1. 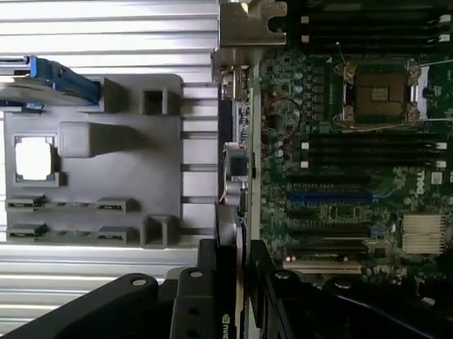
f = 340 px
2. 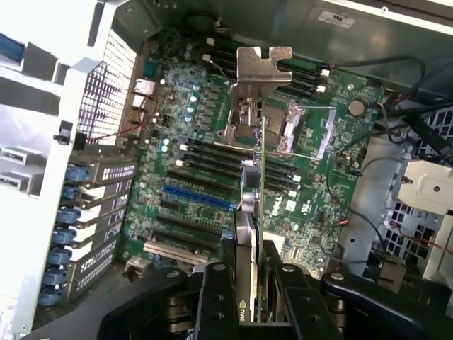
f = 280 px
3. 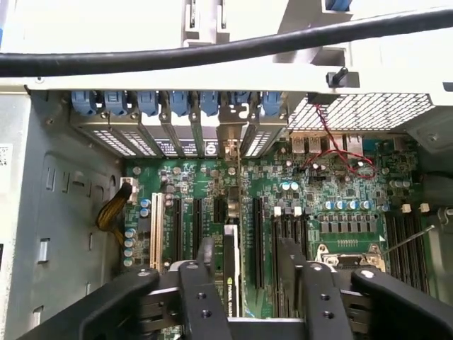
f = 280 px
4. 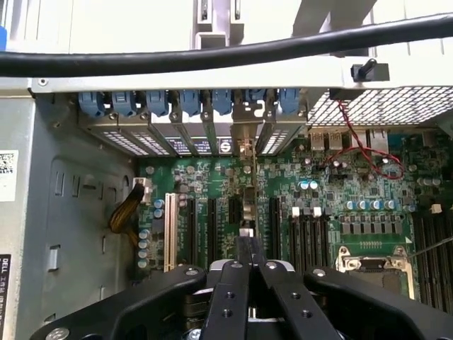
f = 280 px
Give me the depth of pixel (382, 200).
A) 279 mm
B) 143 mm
A) 279 mm
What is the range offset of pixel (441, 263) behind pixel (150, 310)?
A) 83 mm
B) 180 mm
B) 180 mm
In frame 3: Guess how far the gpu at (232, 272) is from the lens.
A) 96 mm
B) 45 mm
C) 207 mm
C) 207 mm
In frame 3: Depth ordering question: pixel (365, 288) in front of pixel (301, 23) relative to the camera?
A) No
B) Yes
B) Yes
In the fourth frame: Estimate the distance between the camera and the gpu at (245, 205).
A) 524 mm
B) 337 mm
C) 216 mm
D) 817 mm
C) 216 mm
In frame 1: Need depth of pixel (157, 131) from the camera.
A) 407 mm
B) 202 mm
A) 407 mm
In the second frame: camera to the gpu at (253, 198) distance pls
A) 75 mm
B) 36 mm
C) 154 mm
C) 154 mm
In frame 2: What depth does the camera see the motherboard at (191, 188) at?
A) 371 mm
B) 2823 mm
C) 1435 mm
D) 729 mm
A) 371 mm
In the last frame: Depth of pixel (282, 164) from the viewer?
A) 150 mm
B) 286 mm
B) 286 mm
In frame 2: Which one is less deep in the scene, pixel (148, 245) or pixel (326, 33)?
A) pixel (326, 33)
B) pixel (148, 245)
A) pixel (326, 33)
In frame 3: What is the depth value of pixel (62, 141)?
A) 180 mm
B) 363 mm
A) 180 mm
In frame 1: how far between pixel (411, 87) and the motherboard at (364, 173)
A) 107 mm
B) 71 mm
A) 107 mm
